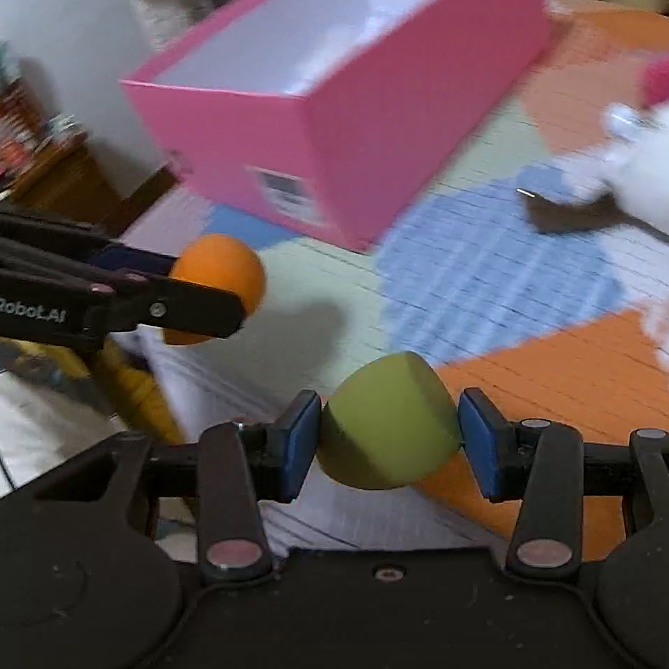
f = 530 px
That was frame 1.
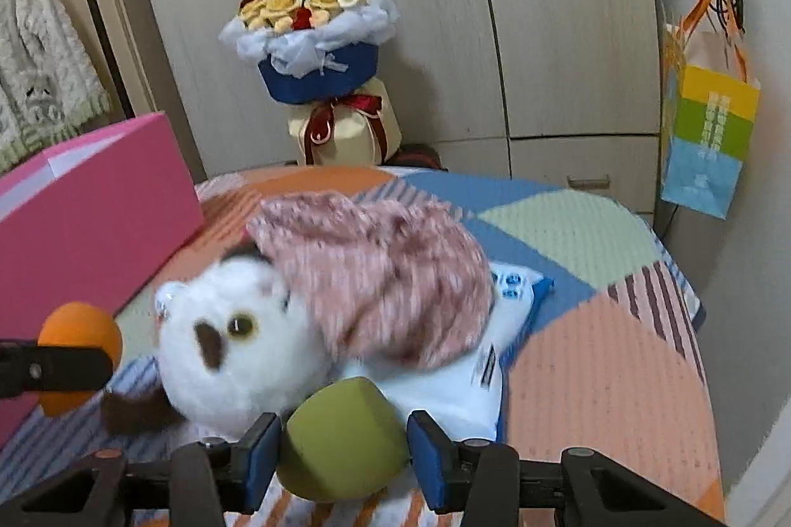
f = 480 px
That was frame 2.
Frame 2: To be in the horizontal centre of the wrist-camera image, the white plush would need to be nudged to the right.
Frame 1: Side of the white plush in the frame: right.
